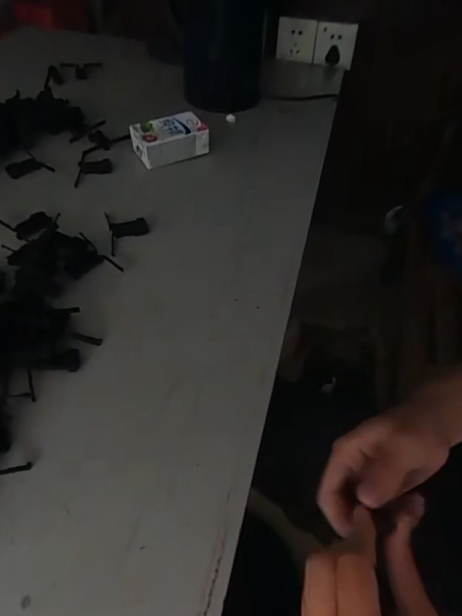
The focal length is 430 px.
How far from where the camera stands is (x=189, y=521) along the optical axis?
34.1 cm

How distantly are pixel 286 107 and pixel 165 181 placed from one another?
0.29m

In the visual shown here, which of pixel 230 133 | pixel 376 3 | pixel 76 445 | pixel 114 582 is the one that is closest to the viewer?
pixel 114 582

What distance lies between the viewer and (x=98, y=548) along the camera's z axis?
32.8cm

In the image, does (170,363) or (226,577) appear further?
(170,363)

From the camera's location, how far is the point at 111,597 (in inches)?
12.17

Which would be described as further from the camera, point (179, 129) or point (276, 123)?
point (276, 123)

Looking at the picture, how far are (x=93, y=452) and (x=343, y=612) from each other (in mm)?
241

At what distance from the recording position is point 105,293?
1.604 ft

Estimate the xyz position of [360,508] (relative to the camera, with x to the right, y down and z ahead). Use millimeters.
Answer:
(80, 125, 266)

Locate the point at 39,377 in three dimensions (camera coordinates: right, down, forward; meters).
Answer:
(-0.187, 0.068, 0.419)

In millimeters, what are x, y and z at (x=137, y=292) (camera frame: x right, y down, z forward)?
(-108, -18, 497)

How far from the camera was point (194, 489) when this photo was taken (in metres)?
0.36

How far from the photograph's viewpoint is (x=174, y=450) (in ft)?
1.24

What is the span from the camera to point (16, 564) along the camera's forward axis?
1.041 ft

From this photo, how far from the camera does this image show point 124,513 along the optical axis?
0.34 metres

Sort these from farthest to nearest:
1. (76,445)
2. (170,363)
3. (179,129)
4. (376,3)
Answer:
(376,3), (179,129), (170,363), (76,445)

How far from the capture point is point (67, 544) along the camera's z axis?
328 mm

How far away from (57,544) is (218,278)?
313 millimetres

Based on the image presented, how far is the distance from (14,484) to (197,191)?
21.14 inches

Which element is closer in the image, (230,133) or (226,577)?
(226,577)

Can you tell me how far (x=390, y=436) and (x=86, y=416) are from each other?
265 millimetres

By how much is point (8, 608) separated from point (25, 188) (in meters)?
0.52
